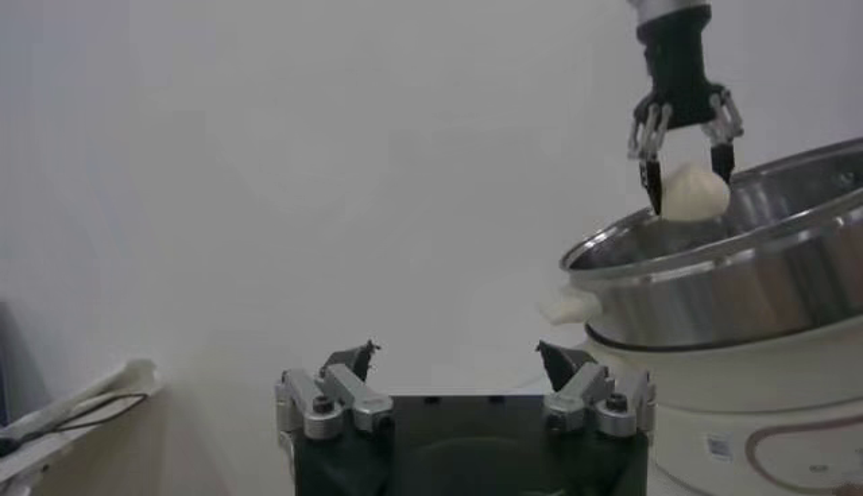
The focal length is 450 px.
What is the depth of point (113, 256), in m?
0.664
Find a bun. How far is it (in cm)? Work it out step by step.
Location: (691, 196)
Edge pixels: (695, 163), (695, 221)
Span in the image = 221 − 163 = 58 px
True span ≈ 6.1 cm
Distance from the camera = focal length × true span / span in the image = 450 × 6.1 / 58 = 47.3 cm
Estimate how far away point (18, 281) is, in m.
0.663
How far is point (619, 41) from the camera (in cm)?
70.8
